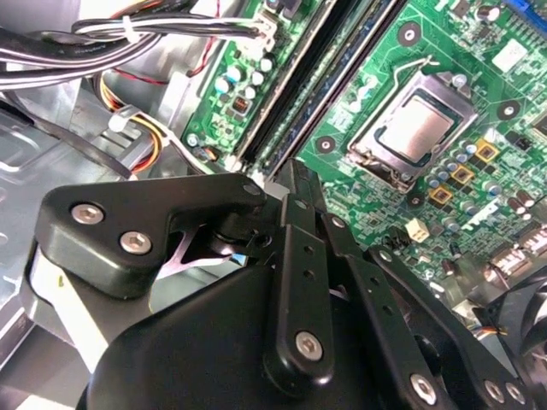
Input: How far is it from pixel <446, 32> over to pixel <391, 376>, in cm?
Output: around 17.6 centimeters
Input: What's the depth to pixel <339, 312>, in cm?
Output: around 8.9 centimeters
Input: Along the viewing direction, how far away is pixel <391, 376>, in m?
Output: around 0.068 meters
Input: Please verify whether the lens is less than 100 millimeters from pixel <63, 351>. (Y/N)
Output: N
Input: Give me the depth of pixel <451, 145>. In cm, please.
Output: around 20.4 centimeters
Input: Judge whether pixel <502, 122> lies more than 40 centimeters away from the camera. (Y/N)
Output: N
